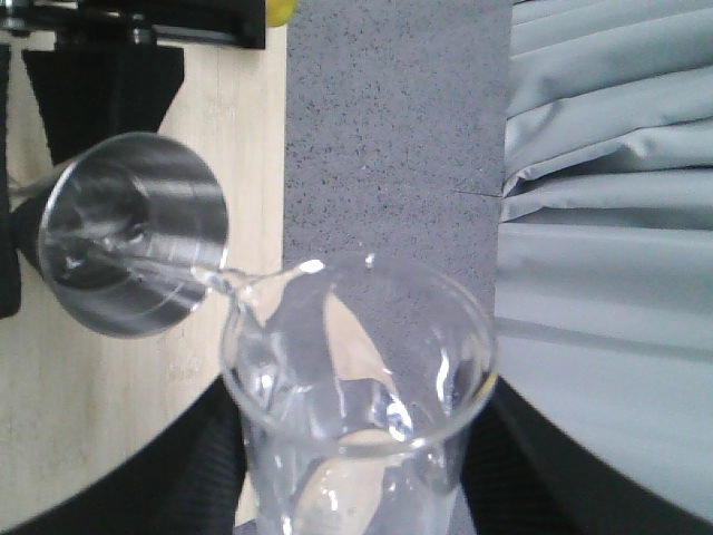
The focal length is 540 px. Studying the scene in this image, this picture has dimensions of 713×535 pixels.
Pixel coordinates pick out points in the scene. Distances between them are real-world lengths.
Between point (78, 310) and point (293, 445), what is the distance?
0.058 metres

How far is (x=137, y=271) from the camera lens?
0.135 metres

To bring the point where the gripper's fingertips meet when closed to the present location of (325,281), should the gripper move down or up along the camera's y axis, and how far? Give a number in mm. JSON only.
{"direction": "up", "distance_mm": 26}

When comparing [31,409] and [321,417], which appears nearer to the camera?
[321,417]

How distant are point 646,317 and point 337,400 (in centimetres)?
48.0

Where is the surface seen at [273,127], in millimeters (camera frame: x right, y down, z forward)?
(-52, -76, 326)

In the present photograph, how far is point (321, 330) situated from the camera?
0.126m

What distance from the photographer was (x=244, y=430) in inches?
3.98

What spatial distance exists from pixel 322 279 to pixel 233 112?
0.214 metres

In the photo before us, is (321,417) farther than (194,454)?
Yes

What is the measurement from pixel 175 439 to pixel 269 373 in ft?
0.129

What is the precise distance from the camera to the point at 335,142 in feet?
1.291

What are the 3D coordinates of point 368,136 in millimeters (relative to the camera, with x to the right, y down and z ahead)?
(6, -92, 420)

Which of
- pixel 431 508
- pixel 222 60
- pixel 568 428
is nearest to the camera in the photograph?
pixel 431 508

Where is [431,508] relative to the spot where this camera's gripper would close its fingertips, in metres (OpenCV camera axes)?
(0.015, 0.025, 0.007)

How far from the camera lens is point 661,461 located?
506 millimetres

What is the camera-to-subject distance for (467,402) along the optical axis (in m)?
0.107

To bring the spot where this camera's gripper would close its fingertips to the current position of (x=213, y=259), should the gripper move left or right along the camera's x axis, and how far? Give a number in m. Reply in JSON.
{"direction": "left", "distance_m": 0.039}

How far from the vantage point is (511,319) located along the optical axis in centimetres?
60.7

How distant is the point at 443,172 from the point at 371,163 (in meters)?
0.105

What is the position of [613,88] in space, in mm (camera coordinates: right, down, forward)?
(241, -160, 526)

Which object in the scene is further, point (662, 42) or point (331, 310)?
point (662, 42)

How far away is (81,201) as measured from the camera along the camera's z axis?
125 millimetres

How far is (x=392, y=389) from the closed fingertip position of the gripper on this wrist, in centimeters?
2.6

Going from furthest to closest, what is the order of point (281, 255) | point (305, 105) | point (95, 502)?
point (305, 105) → point (281, 255) → point (95, 502)

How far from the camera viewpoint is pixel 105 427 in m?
0.263

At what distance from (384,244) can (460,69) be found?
0.193 m
